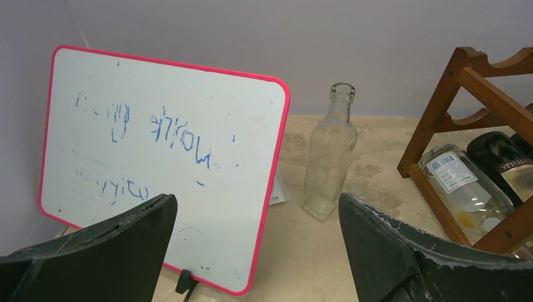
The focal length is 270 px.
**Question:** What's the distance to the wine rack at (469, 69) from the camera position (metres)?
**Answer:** About 0.377 m

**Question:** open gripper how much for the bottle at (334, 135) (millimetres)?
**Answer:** About 64 mm

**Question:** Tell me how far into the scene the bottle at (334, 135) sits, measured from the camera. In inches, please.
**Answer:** About 14.3 in

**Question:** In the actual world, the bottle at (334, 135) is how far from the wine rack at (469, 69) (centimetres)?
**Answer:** About 21.7 cm

